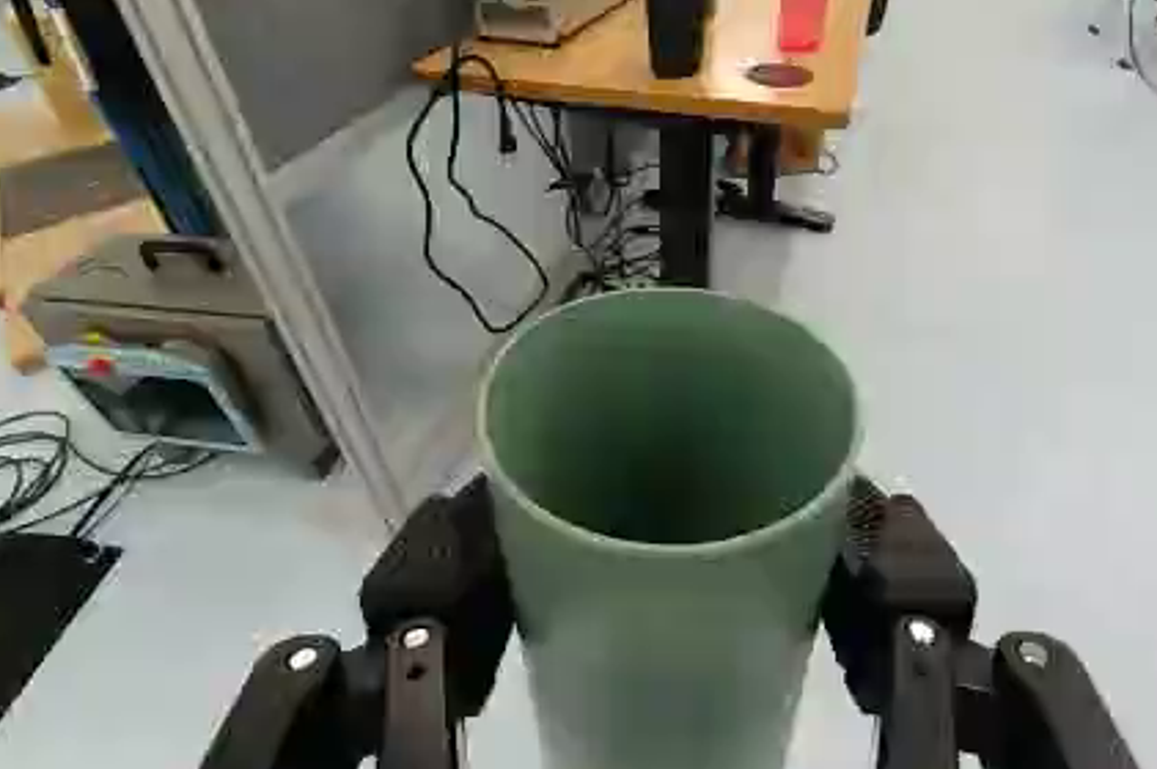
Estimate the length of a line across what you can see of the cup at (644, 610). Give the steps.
Actual span ~ 5.8 cm
Edges: (524, 635), (825, 574)
Apparent span = sqrt((825 - 524)**2 + (635 - 574)**2) = 307 px
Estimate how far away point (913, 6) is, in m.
3.905
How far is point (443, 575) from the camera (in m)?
0.128
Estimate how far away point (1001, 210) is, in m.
2.052
